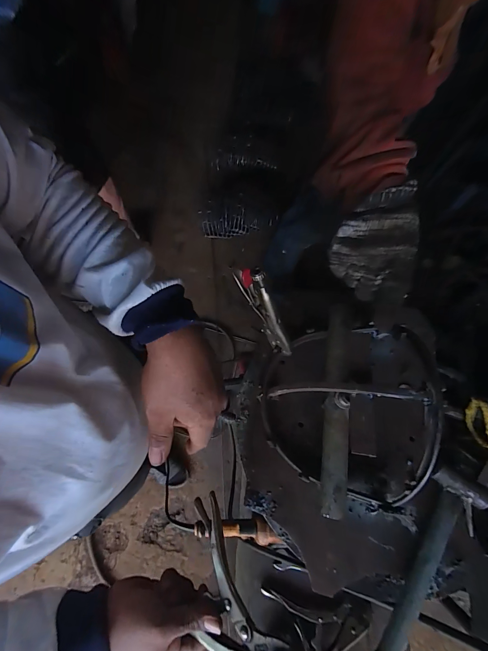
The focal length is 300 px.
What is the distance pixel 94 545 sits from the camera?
99.6 centimetres

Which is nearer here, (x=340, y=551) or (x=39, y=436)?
(x=39, y=436)

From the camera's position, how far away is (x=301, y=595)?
0.616 m

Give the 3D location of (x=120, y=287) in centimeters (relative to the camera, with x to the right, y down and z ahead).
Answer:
(-11.2, -3.3, 26.0)

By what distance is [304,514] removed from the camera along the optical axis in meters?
0.408

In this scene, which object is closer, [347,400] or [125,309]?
[125,309]

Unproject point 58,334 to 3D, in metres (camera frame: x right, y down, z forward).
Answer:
(-0.144, 0.007, 0.217)

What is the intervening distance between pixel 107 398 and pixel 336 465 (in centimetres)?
30.3

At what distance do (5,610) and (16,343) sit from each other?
285 millimetres

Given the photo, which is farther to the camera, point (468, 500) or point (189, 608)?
point (468, 500)

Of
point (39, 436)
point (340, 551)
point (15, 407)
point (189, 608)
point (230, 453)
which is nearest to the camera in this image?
point (15, 407)

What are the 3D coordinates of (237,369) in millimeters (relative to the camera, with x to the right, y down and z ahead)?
(-44, 204, 1349)

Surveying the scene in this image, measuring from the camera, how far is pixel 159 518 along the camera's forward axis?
1.059m

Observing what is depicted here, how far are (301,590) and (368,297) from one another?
62.8 cm

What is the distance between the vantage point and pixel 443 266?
1.533 metres

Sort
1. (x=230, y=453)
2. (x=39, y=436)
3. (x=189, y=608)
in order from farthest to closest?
1. (x=230, y=453)
2. (x=189, y=608)
3. (x=39, y=436)

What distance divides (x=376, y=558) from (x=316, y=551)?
0.258ft

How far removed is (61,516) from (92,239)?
0.784ft

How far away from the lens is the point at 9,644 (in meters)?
0.229

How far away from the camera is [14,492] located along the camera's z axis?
0.198 meters

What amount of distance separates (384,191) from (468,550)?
1.626 ft

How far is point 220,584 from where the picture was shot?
283 mm

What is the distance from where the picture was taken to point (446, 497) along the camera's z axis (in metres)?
0.423
